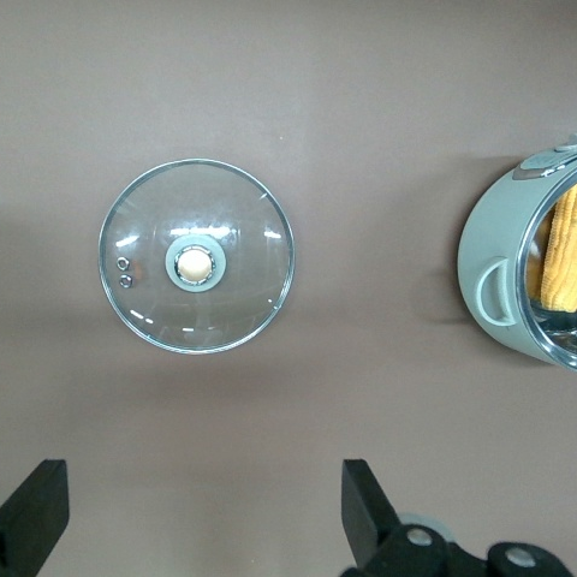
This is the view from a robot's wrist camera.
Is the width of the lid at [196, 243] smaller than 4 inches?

nope

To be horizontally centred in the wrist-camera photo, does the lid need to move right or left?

right

